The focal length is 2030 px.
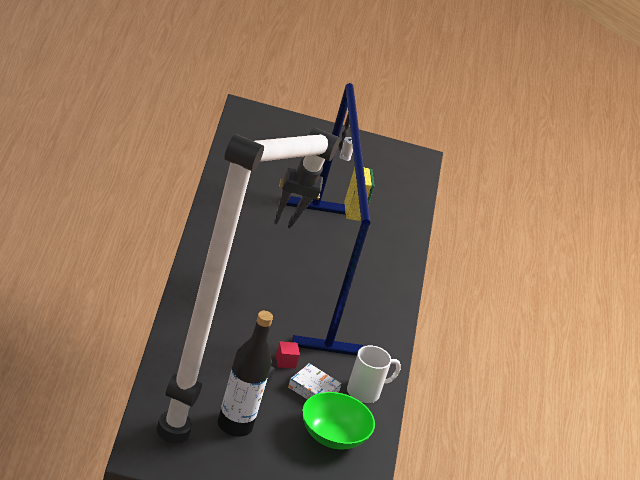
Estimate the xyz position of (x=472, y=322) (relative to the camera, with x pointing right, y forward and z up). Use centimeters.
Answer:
(46.8, 624.1, -25.3)

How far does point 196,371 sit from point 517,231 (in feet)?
9.105

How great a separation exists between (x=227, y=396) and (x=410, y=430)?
1662 millimetres

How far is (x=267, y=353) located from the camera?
4.127m

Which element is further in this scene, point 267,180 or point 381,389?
point 267,180

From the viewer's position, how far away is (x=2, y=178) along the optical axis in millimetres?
6268

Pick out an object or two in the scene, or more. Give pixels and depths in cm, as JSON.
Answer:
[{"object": "bowl", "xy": [338, 420], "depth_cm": 433.4}, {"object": "bottle", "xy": [247, 381], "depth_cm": 413.9}]

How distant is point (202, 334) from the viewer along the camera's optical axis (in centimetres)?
401.1

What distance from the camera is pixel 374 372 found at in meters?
4.357

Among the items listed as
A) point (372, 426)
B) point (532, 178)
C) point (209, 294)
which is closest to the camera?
point (209, 294)

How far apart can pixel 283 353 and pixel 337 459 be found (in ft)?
0.966

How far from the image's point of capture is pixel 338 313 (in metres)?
4.457

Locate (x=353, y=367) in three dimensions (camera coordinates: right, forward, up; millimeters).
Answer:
(73, 4401, -276)

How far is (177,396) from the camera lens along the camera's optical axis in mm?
4102

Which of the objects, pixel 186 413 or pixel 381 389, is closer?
pixel 186 413

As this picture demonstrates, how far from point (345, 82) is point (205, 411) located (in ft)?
10.035

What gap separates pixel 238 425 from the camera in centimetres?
421.1

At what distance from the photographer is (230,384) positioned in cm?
417.2
